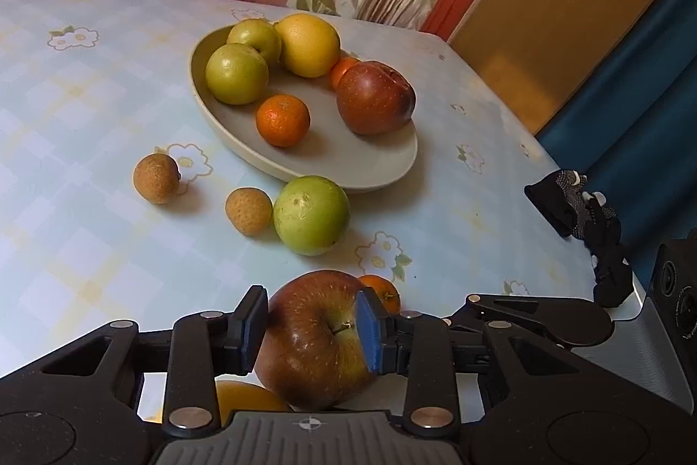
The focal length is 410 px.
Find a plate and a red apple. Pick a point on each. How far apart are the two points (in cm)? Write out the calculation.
Plate: pixel (360, 164), depth ≈ 31.8 cm
Red apple: pixel (375, 100), depth ≈ 30.1 cm
Gap in the image plane ≈ 4.8 cm
Depth gap = 31.8 − 30.1 = 1.7 cm
Total distance = √(gap in the image plane² + depth gap²) = √(4.8² + 1.7²) = 5.1 cm
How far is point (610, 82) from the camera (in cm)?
68.8
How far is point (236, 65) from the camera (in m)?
0.272
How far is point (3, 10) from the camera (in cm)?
26.4
